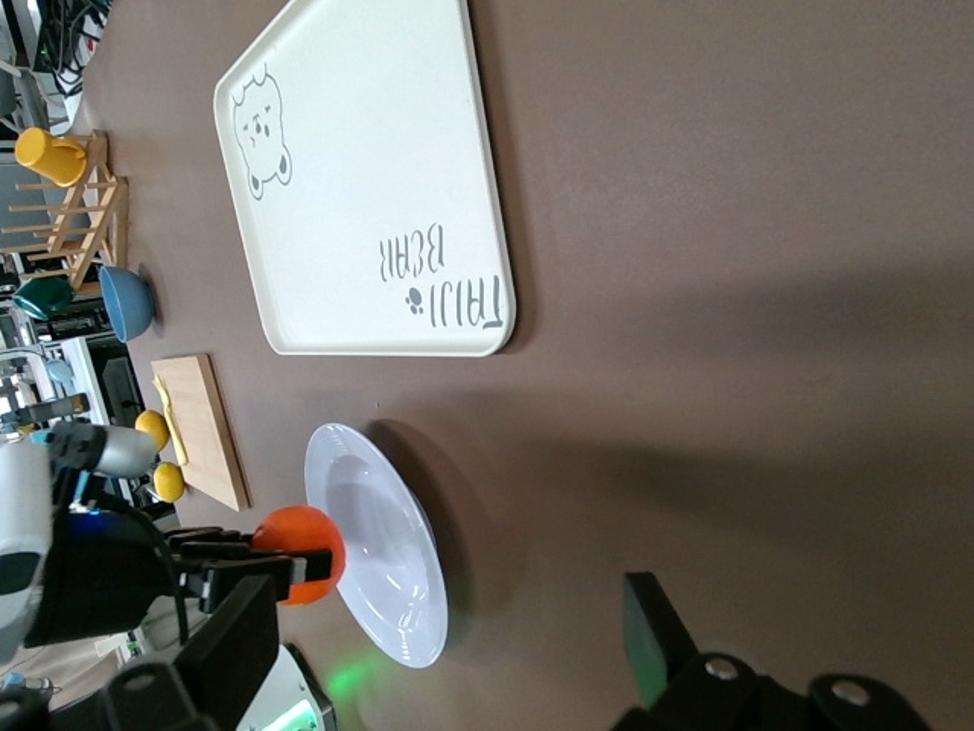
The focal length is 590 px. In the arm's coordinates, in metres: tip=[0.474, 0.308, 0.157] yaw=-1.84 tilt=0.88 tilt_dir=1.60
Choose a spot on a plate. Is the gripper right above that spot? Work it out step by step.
Plate: at (390, 587)
Going straight down, the gripper lands at: (730, 421)
Offset right in the image ≈ -0.283 m
Offset up in the image ≈ -0.257 m
Image right, in the arm's axes = (cos(yaw), sin(yaw)) = (cos(-1.84), sin(-1.84)) = (-0.266, -0.964)
Image up, in the arm's axes = (-sin(yaw), cos(yaw)) = (0.964, -0.266)
Move = offset right × image right + offset up × image up = -0.283 × (-0.266, -0.964) + (-0.257) × (0.964, -0.266) = (-0.172, 0.341) m
New position = tip + move = (0.474, 0.308) + (-0.172, 0.341) = (0.302, 0.649) m
Length of the move = √((-0.172)² + 0.341²) = 0.382 m
Lined up (within 0.02 m)? 0.382 ≥ 0.02, so no
